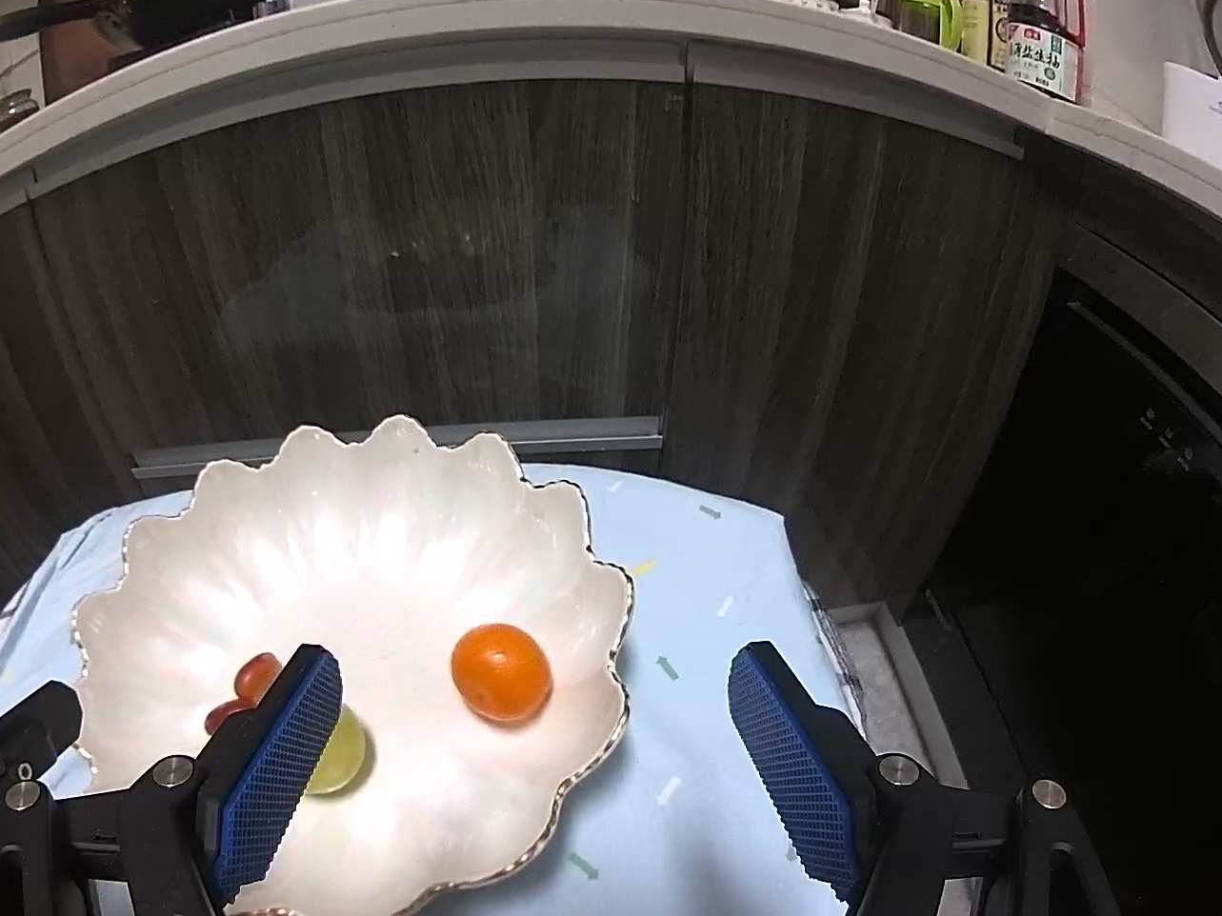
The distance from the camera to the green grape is 23 centimeters.
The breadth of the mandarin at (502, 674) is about 4 centimeters.
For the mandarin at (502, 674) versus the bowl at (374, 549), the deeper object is the bowl.
